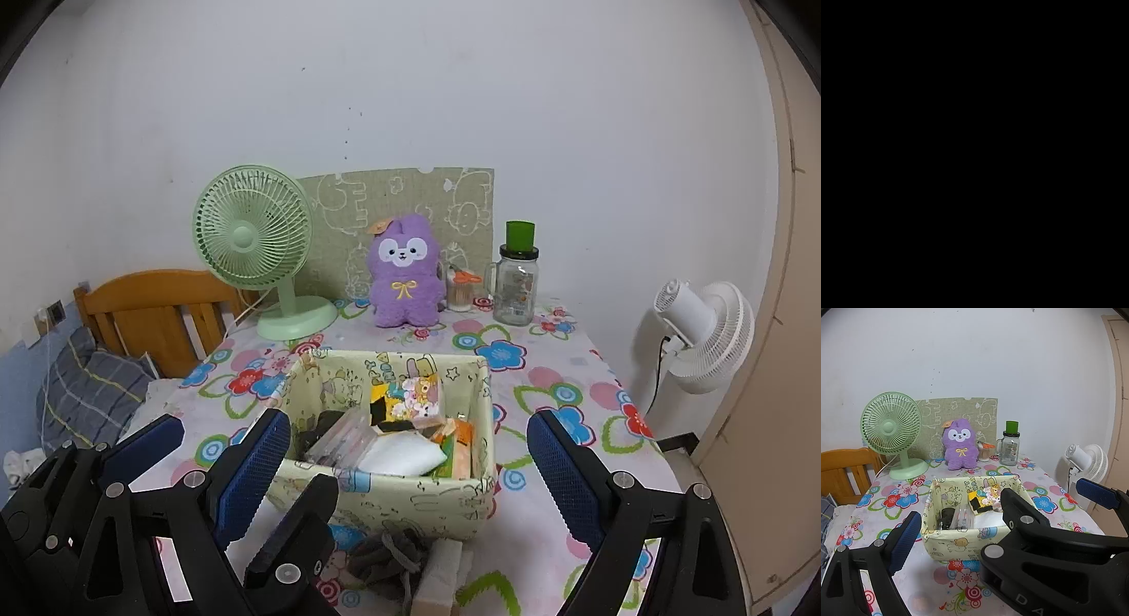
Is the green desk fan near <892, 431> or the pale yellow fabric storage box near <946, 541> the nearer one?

the pale yellow fabric storage box

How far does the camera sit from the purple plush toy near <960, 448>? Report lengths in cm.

56.2 cm

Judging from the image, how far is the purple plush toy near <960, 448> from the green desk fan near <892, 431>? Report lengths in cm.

26.6 cm

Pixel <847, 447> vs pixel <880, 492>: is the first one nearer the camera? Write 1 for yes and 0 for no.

0

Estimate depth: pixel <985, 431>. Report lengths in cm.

68.5 cm

